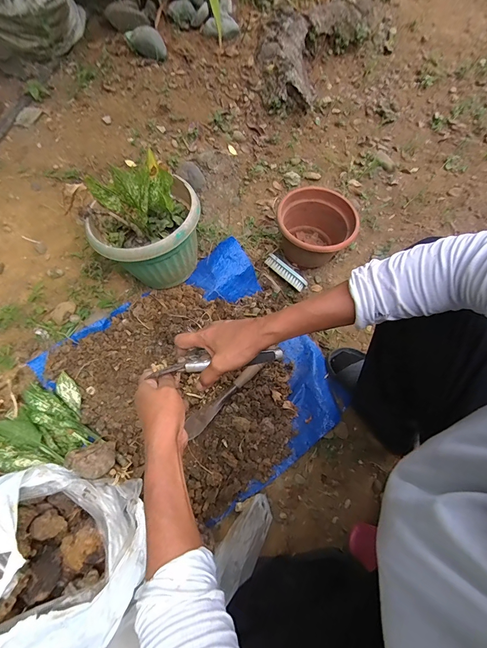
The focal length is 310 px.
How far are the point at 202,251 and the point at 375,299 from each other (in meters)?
0.554

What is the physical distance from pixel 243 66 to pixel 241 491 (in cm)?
122.0

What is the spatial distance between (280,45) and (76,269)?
931 millimetres

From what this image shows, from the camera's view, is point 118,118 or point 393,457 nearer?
point 393,457

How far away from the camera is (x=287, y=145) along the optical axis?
1000 millimetres

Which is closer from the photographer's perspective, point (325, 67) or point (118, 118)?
point (118, 118)

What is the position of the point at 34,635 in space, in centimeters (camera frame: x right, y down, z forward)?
(-29.4, 43.7, 43.7)

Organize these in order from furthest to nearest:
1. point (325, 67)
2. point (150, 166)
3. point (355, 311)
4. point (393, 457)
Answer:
point (325, 67), point (393, 457), point (150, 166), point (355, 311)

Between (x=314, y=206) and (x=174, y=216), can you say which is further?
(x=314, y=206)

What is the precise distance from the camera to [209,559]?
0.947 feet

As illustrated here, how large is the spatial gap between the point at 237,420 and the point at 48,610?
394 mm

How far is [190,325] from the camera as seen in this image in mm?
695

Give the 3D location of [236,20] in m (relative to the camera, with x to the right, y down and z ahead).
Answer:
(-0.021, -0.980, 1.019)

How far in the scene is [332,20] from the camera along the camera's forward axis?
1.058 metres

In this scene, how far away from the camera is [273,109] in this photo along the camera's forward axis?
0.999m

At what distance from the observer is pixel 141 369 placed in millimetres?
683

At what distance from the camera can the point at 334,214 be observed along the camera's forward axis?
82.7 cm

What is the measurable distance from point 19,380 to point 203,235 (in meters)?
0.540

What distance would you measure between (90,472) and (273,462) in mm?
357

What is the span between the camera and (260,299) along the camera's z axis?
0.792 metres

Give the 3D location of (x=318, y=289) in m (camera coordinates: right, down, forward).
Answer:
(0.201, -0.092, 0.840)

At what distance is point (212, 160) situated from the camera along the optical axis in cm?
87.2

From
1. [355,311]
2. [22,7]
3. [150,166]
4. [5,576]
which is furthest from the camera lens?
[22,7]
